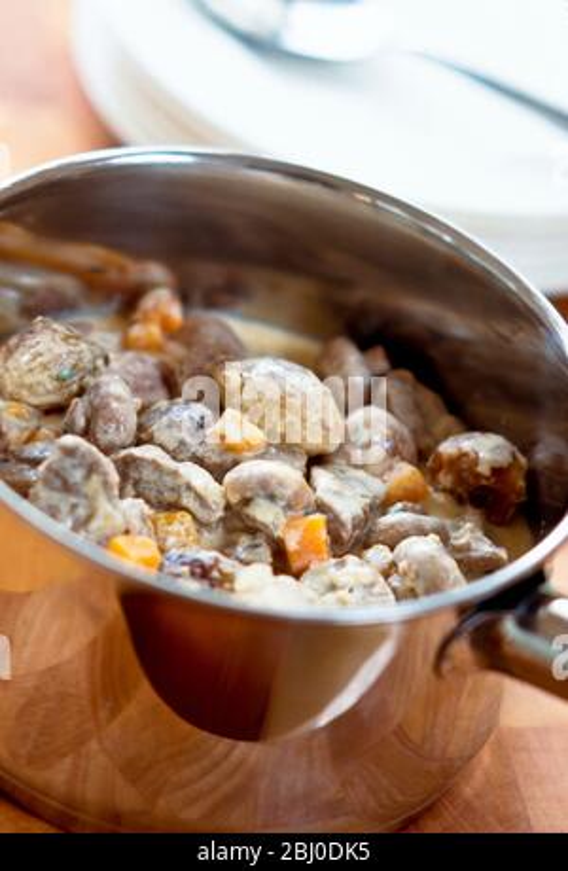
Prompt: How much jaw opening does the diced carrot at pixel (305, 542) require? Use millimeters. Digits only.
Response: 12

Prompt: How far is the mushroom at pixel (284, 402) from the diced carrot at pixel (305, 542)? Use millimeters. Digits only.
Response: 56

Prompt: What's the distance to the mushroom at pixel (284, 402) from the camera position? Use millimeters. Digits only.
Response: 639

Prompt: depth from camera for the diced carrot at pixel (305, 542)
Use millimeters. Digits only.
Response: 599

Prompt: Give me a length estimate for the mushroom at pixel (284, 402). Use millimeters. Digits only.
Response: 41

